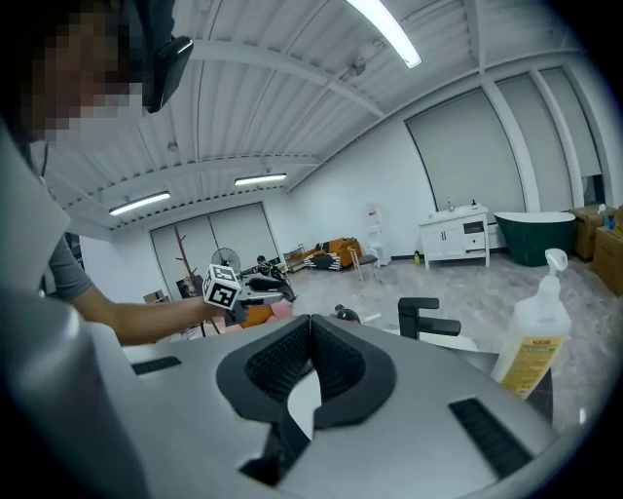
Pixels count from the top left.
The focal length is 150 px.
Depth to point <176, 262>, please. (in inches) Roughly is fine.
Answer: 126in
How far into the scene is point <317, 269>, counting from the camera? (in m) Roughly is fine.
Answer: 4.17m
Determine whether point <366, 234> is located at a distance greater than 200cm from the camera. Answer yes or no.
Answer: yes
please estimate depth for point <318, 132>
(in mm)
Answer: 2442mm
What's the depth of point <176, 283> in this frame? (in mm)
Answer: 2736mm
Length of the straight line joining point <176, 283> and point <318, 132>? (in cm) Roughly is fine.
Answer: 458cm
